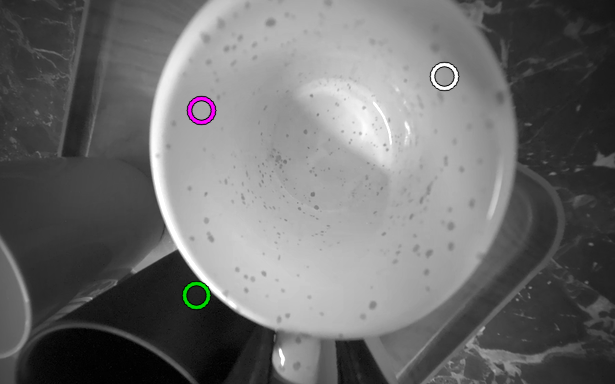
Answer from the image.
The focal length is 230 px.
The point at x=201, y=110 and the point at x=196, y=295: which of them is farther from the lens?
the point at x=196, y=295
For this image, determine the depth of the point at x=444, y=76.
~0.057 meters
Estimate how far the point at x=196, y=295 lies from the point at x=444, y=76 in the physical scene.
~0.109 meters
